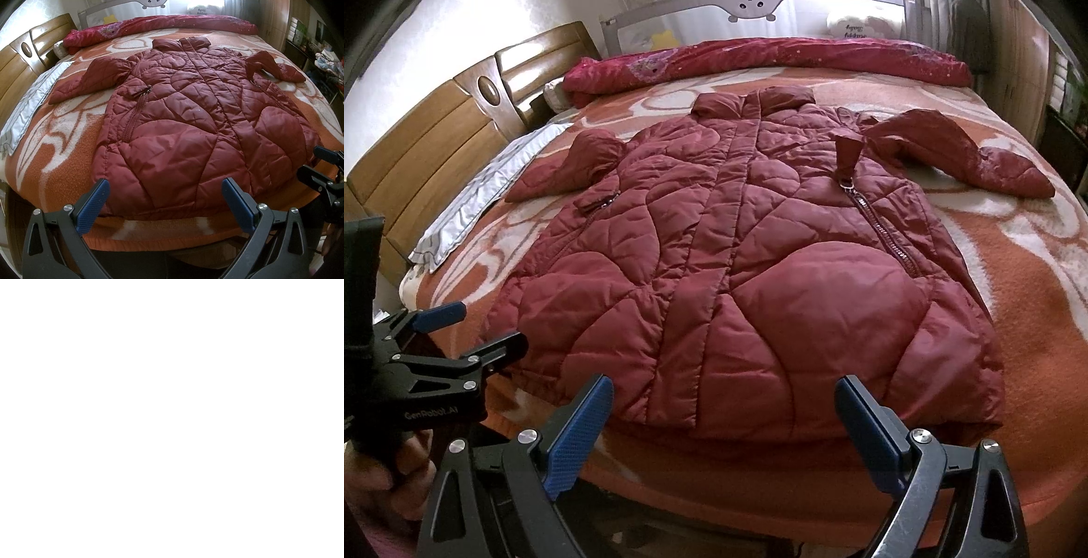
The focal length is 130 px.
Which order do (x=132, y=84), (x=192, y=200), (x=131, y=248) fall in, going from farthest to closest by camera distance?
(x=132, y=84)
(x=131, y=248)
(x=192, y=200)

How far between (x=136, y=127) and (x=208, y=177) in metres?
0.137

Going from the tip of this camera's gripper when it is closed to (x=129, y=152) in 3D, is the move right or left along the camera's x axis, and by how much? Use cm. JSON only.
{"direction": "left", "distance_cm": 5.1}

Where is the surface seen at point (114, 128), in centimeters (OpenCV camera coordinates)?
(-8.7, -2.0, 21.7)

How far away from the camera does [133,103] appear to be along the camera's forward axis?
0.262m

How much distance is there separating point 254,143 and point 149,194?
17.3cm

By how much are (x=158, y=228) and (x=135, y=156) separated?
0.130 m

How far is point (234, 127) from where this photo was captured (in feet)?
0.665

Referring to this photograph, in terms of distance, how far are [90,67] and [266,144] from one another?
563mm

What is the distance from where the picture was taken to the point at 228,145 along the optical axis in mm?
176

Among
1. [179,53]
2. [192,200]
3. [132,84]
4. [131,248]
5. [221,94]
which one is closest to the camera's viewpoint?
[192,200]

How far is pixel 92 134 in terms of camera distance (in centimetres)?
28.3

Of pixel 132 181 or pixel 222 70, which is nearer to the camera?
pixel 132 181

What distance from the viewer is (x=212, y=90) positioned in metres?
0.262

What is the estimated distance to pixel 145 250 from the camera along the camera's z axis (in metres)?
0.173

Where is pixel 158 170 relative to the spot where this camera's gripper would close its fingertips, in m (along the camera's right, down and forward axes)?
(-0.008, 0.002, 0.029)

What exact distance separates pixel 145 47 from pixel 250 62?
0.491m

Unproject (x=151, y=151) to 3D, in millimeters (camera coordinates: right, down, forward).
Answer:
(-19, 14, 176)

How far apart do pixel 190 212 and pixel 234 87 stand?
27.8 centimetres

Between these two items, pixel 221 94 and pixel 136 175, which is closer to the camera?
pixel 136 175

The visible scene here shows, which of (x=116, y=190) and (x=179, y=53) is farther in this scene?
(x=179, y=53)

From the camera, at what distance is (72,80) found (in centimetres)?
42.0

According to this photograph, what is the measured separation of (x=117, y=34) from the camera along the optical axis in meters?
0.741

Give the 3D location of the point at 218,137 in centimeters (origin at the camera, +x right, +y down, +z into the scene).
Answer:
(8.1, -0.5, 18.9)

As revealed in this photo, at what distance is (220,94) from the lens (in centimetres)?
25.2

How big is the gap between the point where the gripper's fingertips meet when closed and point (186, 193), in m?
0.046

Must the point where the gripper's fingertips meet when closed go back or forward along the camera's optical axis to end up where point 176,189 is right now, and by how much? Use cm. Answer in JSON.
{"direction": "forward", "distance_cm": 2.5}
